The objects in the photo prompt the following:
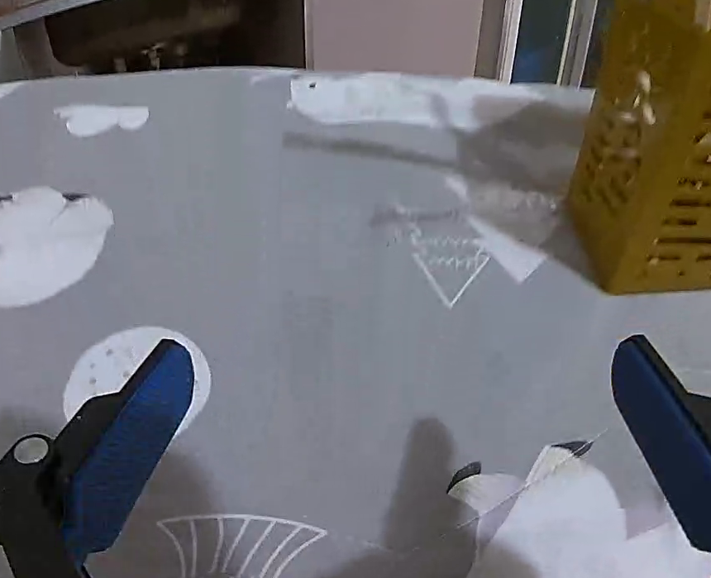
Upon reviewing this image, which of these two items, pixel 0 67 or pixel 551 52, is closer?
pixel 0 67

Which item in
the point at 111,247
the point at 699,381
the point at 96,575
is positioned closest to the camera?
the point at 96,575

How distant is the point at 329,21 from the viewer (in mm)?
970

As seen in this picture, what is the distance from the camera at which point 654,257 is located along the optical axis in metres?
0.205

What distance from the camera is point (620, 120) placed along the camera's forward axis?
19.8 cm

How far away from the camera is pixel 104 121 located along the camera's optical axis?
0.316 m

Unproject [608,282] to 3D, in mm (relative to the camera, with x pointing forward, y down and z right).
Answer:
(217, 0, 117)

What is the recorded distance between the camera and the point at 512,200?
0.864 ft

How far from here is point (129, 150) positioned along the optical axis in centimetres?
29.1

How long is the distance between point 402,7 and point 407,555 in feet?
3.803

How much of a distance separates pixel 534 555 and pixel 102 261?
0.220 metres

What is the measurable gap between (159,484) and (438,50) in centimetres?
126.3

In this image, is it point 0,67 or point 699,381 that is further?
point 0,67

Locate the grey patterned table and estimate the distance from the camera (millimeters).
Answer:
(276, 253), 235 millimeters

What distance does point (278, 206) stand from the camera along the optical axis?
257mm

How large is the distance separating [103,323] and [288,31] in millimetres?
956

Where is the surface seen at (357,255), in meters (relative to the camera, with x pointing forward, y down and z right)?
(0.235, -0.016, 0.001)

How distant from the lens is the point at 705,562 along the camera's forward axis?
0.128 metres
